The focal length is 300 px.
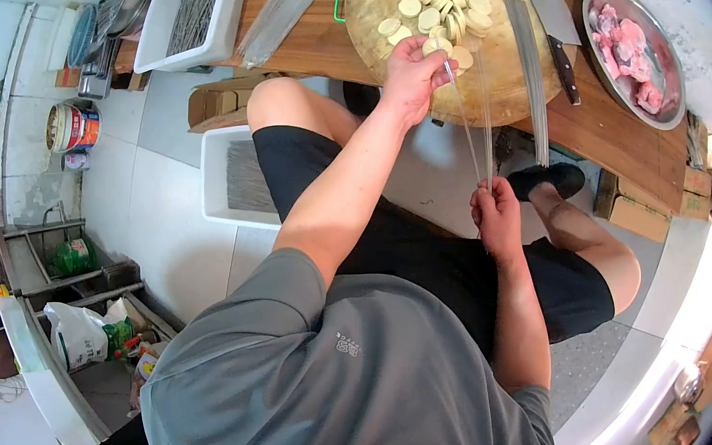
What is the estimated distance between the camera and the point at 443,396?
22.9 cm

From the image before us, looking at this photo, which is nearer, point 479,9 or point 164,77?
point 479,9

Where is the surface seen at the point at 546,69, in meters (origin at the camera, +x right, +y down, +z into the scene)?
(0.349, -0.257, 0.386)

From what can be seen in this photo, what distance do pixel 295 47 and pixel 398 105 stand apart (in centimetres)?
38.4

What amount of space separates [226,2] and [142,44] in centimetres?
29.6

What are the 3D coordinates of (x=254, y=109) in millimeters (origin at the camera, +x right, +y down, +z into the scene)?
(-158, -179, 421)

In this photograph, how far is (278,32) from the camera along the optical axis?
57.0 cm

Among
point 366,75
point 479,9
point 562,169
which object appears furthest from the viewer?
point 562,169

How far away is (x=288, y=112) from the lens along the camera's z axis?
41.5 centimetres

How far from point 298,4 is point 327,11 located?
83mm

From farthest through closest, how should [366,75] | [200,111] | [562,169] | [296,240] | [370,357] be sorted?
[200,111] > [562,169] > [366,75] > [296,240] > [370,357]

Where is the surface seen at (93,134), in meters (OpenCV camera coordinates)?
(-1.527, -0.507, 1.153)

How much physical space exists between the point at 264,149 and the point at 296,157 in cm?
5.6

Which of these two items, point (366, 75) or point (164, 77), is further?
point (164, 77)

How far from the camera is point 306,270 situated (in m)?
0.311

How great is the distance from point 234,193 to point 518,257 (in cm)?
96.6

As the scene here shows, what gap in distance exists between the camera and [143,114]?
1.112 m

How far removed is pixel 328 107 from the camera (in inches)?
19.88

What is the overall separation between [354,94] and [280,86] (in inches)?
16.06

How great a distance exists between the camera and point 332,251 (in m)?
0.358

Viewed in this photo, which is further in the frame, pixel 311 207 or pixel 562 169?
pixel 562 169

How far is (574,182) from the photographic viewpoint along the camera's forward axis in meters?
0.644

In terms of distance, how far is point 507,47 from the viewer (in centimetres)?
40.0
